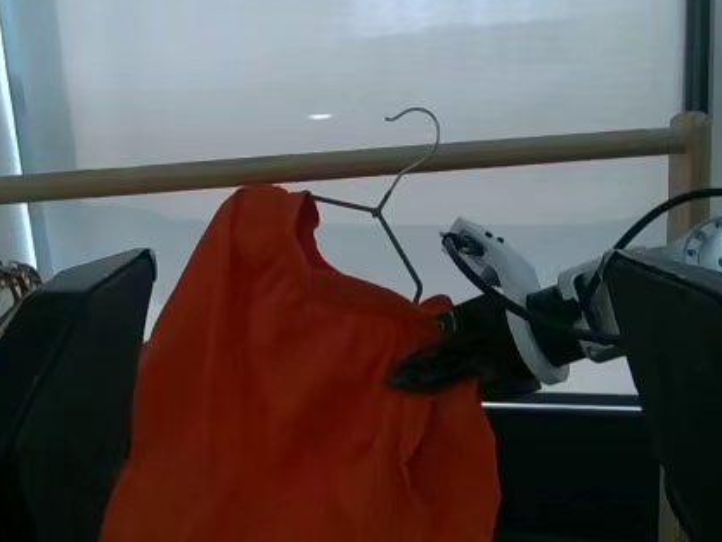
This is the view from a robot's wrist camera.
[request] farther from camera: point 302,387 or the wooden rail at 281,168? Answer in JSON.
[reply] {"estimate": "wooden rail at 281,168"}
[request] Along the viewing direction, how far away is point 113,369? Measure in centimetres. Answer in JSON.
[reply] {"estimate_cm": 8.6}
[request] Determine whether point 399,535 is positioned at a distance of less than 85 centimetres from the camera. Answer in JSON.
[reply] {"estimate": true}
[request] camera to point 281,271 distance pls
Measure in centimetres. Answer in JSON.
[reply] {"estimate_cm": 50.2}
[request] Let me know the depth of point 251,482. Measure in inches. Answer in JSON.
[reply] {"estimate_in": 19.3}
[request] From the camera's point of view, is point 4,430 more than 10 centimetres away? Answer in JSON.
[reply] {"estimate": false}
